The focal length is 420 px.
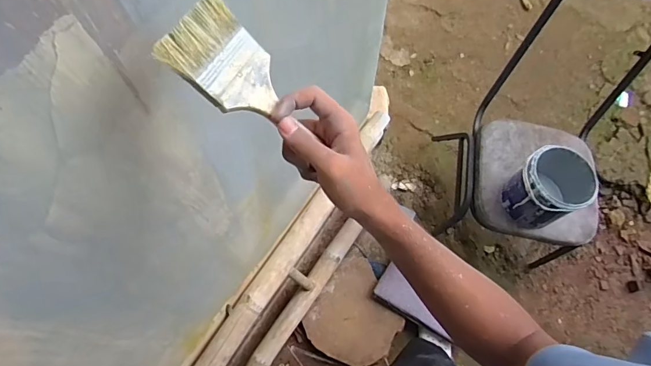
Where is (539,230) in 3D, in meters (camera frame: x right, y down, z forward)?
(0.644, 0.143, 1.235)

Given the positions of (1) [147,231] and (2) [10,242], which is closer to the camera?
(2) [10,242]

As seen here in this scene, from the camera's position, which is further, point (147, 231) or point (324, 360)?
point (324, 360)

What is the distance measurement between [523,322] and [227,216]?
51.2cm

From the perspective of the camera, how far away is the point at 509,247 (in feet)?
5.33

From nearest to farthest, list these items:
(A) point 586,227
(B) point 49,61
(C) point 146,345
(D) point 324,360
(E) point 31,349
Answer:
(B) point 49,61
(E) point 31,349
(C) point 146,345
(A) point 586,227
(D) point 324,360

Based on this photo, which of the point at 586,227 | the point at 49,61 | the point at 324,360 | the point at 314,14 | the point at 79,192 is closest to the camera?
the point at 49,61

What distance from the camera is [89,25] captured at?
1.064ft

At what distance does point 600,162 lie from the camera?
1.78m

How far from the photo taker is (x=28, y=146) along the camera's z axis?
0.34 meters

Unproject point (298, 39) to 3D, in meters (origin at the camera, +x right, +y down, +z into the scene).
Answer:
(-0.040, -0.214, 0.619)

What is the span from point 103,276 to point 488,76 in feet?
6.32

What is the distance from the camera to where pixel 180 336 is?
0.88 metres

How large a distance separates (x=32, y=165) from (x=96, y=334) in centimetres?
32.5

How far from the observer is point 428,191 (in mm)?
1725

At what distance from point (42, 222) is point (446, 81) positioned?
1.81 m

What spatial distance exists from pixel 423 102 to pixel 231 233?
1318 mm

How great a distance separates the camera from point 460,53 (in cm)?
201.5

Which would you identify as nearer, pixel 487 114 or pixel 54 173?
pixel 54 173

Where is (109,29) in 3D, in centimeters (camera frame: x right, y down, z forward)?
(-17.3, -12.3, 34.1)

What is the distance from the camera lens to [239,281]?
3.415 ft

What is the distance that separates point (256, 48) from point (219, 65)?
0.04 metres

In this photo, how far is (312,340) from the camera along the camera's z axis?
1.45 meters
